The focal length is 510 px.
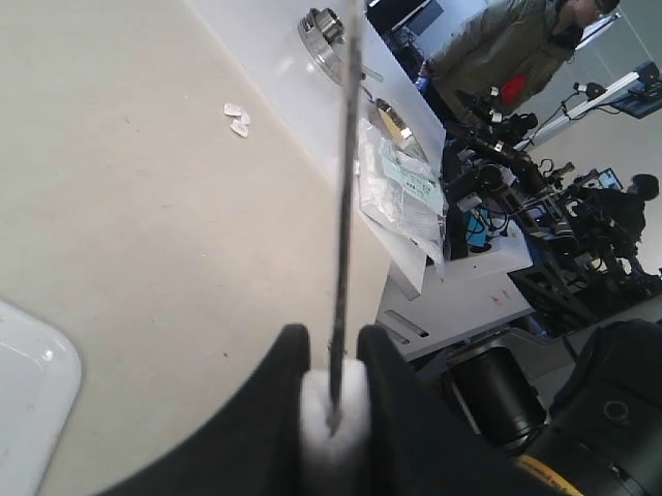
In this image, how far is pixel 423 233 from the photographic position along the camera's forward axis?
3.189ft

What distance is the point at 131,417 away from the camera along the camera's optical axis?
35.4cm

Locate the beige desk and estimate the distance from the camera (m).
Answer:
(156, 228), 0.479 m

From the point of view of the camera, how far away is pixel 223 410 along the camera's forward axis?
8.0cm

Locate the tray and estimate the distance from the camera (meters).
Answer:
(30, 388), 0.311 meters

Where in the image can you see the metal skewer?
(343, 155)

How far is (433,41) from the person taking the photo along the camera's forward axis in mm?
5647

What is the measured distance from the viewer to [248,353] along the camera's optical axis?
18.84 inches

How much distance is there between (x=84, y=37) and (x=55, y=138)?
0.176 m

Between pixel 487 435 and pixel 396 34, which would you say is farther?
pixel 396 34

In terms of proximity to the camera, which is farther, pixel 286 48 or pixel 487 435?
pixel 286 48

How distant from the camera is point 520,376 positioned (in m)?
0.460

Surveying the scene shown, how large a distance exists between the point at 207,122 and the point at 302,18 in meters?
0.789

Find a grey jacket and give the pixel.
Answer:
(507,47)

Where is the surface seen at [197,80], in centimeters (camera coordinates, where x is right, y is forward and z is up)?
(-18.4, 70.8, 20.0)

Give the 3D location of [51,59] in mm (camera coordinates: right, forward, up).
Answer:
(-271, 500, 161)

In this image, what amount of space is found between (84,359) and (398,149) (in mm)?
920

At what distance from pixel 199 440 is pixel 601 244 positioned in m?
2.238

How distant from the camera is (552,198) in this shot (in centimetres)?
142.8

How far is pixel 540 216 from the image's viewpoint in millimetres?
1465

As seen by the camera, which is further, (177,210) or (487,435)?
(177,210)
